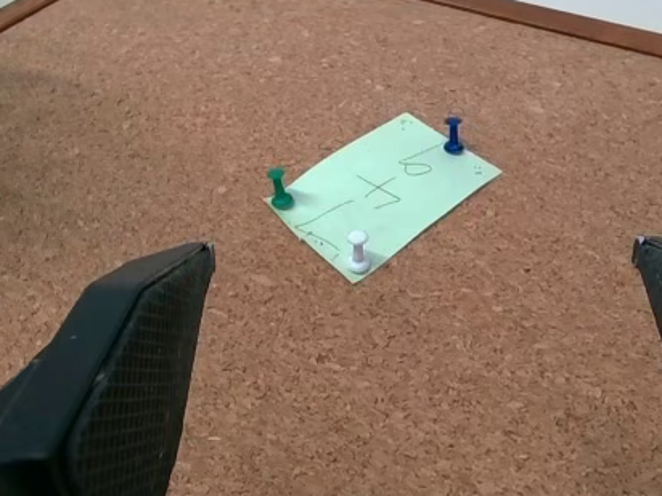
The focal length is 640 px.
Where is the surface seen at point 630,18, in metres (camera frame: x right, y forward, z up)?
(0.153, 0.306, 0.117)

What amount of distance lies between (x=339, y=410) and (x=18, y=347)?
99 mm

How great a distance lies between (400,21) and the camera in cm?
30.2

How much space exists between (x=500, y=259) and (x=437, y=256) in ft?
0.066

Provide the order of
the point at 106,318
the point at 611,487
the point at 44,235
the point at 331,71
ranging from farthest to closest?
the point at 331,71 > the point at 44,235 > the point at 611,487 > the point at 106,318

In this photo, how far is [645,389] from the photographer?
0.168 m

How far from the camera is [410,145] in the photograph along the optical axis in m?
0.240

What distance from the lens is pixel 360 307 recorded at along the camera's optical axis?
0.635 ft

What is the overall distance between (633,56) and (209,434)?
0.238 m

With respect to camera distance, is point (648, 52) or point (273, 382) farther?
point (648, 52)

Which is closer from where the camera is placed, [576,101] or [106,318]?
[106,318]

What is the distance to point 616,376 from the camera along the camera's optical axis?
6.75 inches

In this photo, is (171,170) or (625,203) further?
(171,170)

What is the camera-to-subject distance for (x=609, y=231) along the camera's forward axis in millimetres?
205

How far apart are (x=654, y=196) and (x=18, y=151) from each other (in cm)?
24.3

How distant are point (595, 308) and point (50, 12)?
0.306 metres

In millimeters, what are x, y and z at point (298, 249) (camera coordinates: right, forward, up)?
(-10, 211, 0)

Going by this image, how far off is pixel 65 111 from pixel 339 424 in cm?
18.7

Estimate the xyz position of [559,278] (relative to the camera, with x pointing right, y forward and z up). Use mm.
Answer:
(72, 195, -10)

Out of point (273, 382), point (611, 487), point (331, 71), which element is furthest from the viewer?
point (331, 71)

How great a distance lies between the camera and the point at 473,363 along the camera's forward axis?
17.8cm

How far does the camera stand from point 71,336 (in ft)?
0.232

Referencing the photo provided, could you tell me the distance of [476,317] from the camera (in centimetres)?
18.8
